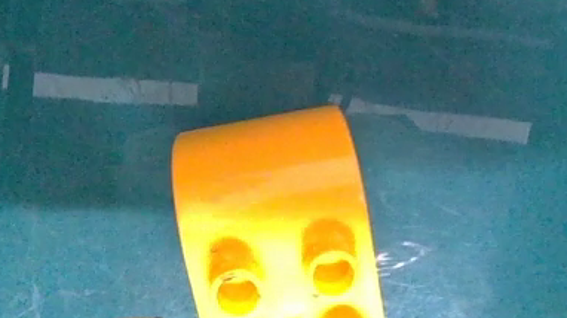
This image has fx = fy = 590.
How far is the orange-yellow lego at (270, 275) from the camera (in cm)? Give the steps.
Real size: about 3.1 cm
Edge pixels: (192, 291), (374, 255)
Size in pixels = sqrt((374 - 192)^2 + (291 - 255)^2) = 186 px
Distance from the camera = focal length * real size / size in pixels = 590 * 3.1 / 186 = 9.8 cm
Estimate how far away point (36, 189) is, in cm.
11.0
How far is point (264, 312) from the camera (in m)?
0.099
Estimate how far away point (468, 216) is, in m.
0.120
